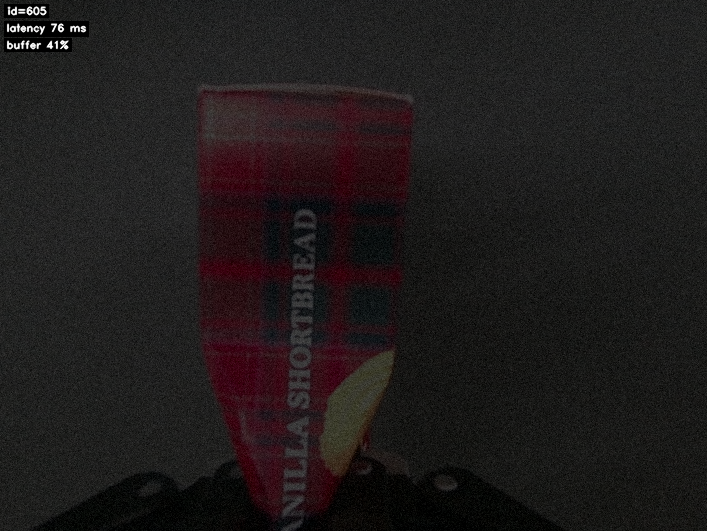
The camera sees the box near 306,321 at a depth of 9.9 centimeters.
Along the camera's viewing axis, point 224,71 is 29.1 centimeters out.
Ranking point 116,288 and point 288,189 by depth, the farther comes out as point 116,288.
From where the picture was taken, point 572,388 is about 33.0 centimeters away.
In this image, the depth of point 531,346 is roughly 32.4 centimeters.
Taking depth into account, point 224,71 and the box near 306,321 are 23.7 centimeters apart.
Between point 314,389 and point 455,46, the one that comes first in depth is point 314,389.
